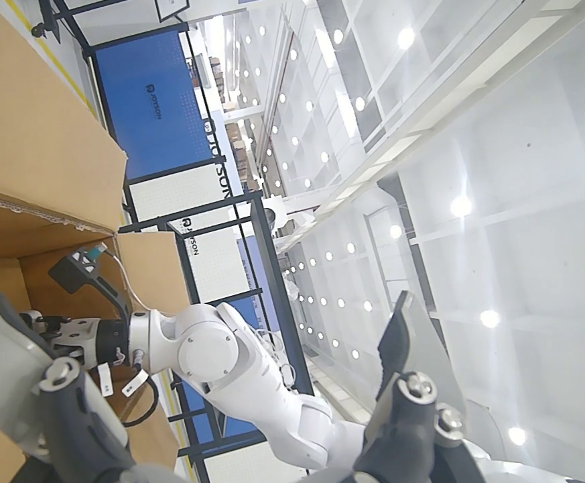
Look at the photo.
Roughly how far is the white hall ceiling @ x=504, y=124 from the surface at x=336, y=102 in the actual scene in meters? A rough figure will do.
2.6
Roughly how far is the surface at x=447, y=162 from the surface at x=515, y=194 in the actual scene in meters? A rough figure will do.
1.0
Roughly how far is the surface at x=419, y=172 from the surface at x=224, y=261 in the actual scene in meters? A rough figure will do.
3.6
